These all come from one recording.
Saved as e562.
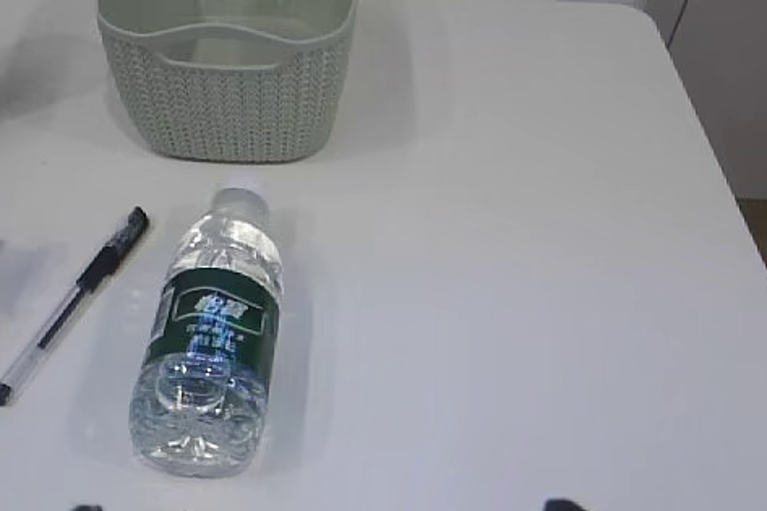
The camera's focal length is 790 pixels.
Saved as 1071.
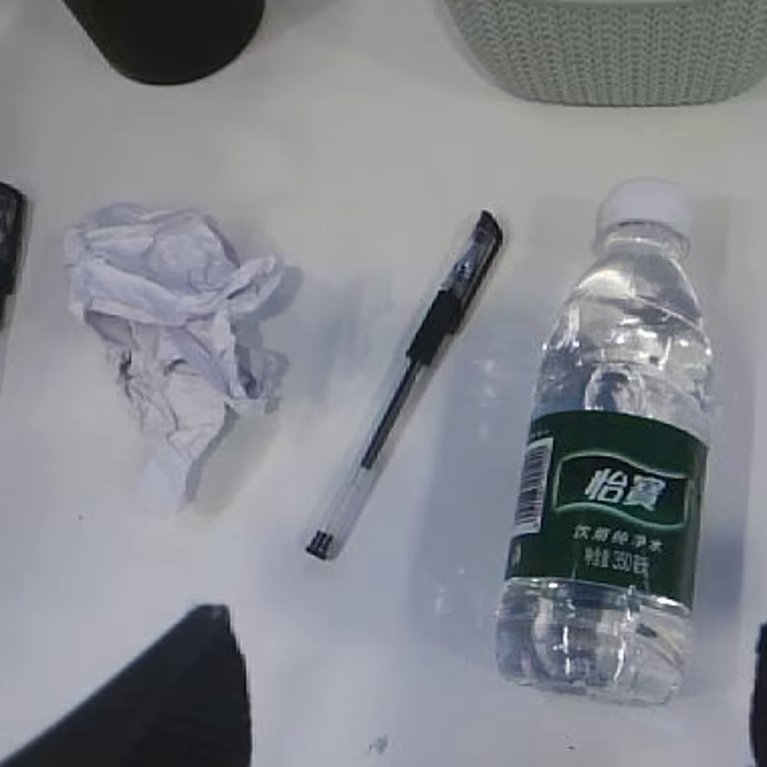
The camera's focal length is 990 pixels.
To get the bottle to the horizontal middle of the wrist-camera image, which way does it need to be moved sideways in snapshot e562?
Right.
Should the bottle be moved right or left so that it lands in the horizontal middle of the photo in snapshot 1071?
Left.
